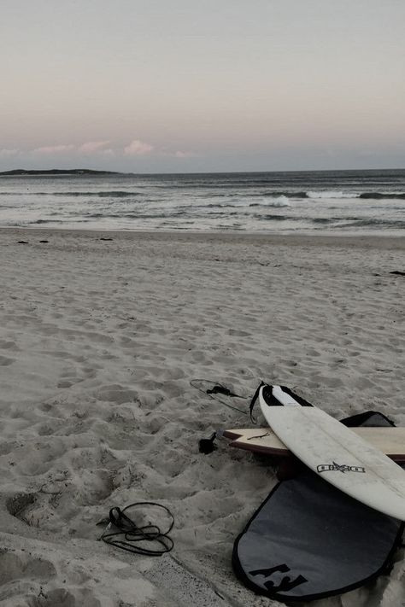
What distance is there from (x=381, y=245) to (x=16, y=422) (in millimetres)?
13316

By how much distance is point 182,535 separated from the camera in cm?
240

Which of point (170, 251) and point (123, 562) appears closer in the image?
point (123, 562)

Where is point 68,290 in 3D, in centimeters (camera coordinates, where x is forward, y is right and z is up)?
(702, -194, 19)

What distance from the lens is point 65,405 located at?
140 inches

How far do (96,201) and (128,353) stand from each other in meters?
32.7

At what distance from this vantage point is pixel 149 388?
154 inches

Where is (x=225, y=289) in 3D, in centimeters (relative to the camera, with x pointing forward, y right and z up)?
(761, 37, 21)

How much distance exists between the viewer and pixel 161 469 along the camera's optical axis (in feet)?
9.60

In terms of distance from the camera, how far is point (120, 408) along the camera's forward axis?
3.54 m

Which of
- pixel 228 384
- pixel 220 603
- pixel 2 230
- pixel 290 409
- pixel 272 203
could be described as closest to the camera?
pixel 220 603

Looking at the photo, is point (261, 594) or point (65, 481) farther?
point (65, 481)

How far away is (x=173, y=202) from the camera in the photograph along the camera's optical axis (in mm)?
34281

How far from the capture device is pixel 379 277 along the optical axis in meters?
9.07

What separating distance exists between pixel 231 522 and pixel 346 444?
2.94 ft

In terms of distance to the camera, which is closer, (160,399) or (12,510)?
(12,510)

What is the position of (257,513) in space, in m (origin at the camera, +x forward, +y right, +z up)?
(2.53, 0.29, -1.10)

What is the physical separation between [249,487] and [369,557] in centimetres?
77

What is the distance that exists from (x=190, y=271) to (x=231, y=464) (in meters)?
6.51

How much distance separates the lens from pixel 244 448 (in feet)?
9.93

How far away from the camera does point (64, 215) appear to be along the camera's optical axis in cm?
2567

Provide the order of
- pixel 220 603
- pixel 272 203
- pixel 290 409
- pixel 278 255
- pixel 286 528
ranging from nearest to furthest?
pixel 220 603, pixel 286 528, pixel 290 409, pixel 278 255, pixel 272 203

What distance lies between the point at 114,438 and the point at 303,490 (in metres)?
1.26
